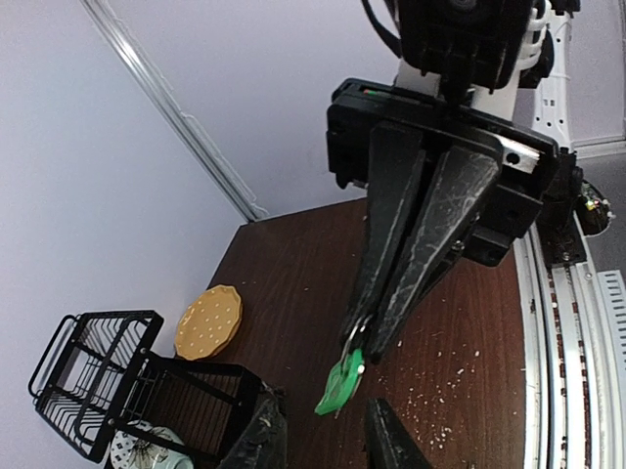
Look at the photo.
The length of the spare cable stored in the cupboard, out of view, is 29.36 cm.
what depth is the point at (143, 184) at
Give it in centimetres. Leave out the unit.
68.4
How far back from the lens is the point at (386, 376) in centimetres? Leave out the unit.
43.6
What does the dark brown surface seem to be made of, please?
Wood, or a wood-like material
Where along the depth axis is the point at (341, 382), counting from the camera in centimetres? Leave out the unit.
9.8
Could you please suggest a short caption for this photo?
Robot gripper holding a small green item
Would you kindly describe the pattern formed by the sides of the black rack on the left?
Its thin bars form an open, grid-like pattern.
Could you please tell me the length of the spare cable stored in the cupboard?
29.36 cm
